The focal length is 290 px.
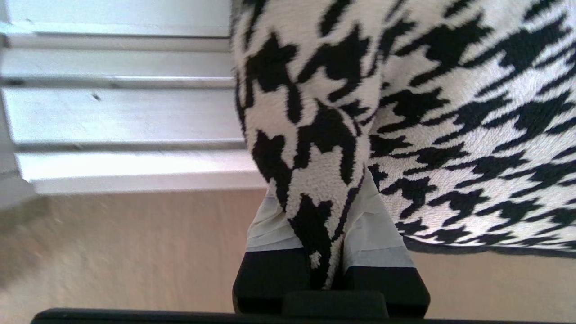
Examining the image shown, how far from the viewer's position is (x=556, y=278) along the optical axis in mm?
318

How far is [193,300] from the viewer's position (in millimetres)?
243

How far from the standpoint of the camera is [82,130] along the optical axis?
0.566 feet

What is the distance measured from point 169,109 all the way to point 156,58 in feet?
0.102

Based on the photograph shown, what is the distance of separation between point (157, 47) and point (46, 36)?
2.27 inches

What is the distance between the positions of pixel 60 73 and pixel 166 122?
6.2 cm

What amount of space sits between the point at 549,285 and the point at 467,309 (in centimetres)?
10.8

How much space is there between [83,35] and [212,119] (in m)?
0.085

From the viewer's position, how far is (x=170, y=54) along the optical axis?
0.583 feet

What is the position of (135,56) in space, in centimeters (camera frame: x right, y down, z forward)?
(-9.1, -6.5, 17.4)

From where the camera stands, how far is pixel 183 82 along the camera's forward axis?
0.181 m

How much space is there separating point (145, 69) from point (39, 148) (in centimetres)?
7.7

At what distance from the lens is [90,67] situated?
0.168m

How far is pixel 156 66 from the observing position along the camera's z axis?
176 millimetres

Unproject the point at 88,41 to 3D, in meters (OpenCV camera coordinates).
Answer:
(-0.116, -0.072, 0.168)

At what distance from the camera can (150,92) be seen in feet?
0.582

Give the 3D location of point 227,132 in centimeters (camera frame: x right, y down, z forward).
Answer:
(-4.0, -2.1, 19.2)

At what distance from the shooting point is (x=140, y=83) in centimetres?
17.5
